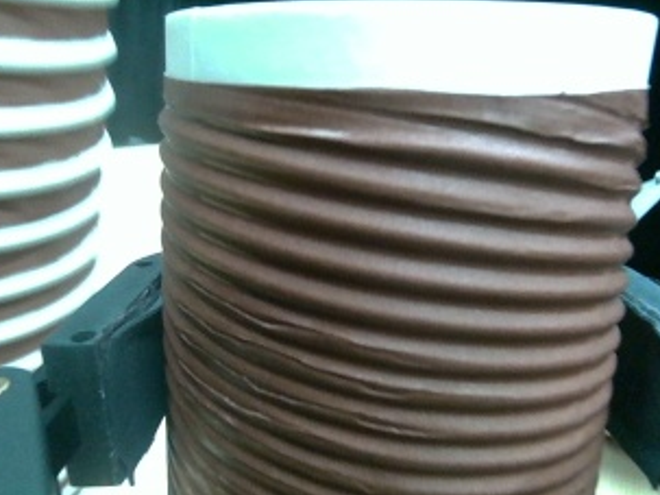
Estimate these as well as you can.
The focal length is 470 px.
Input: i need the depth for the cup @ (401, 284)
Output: I'd estimate 5 cm.
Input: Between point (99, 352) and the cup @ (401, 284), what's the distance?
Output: That's roughly 4 cm.
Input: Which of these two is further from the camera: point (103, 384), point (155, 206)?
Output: point (155, 206)
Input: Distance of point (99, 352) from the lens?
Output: Close to 7 cm.
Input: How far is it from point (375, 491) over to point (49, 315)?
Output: Roughly 11 cm.
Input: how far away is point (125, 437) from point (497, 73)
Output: It comes to 7 cm.
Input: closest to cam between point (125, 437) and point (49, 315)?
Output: The closer one is point (125, 437).
